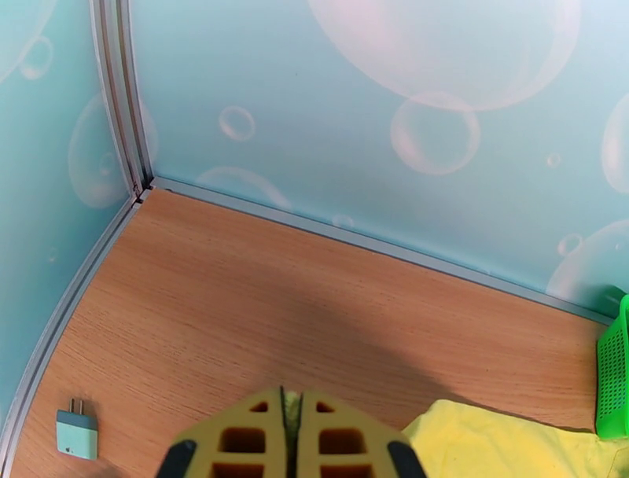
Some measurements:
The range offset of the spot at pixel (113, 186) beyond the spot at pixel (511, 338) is 8.2 centimetres.
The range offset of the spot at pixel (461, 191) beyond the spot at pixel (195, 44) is 5.6 centimetres.
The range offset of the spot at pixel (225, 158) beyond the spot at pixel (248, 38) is 13.6 centimetres.
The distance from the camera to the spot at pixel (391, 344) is 33.5 centimetres.
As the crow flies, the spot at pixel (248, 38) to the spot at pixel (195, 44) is 6.8 centimetres.
